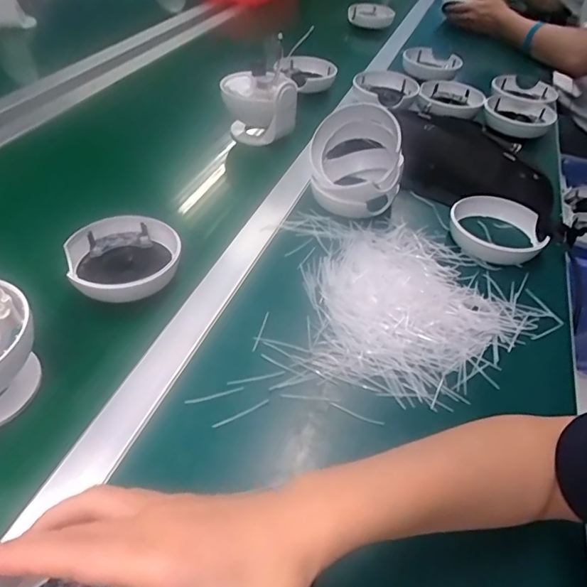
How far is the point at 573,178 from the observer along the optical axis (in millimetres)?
1090

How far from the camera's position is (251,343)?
0.467 metres

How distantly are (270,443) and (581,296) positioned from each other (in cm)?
74.4

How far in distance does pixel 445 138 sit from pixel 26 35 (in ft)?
3.168

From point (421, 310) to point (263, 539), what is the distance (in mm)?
328

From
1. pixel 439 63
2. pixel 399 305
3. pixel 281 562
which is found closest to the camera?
pixel 281 562

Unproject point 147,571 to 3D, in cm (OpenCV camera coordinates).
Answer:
(-5.9, 11.2, 19.3)

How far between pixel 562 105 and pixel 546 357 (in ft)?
3.405

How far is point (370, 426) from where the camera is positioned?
0.413 meters

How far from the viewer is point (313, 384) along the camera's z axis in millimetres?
439

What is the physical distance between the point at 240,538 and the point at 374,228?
45.7 centimetres

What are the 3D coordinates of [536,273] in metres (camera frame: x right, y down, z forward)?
(0.289, -0.024, 0.571)

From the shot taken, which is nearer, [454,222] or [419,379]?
[419,379]

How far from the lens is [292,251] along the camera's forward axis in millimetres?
563

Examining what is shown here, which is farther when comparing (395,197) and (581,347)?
(581,347)

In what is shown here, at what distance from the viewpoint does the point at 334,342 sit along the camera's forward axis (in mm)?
472

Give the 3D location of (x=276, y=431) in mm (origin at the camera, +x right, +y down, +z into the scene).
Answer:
(-14, 116, 404)

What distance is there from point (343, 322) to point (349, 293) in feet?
0.123

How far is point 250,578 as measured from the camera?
0.667 ft

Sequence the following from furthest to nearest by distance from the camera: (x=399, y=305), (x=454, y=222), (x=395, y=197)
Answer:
1. (x=395, y=197)
2. (x=454, y=222)
3. (x=399, y=305)

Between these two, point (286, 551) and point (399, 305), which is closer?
point (286, 551)

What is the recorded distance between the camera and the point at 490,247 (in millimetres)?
566

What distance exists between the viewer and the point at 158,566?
194 millimetres
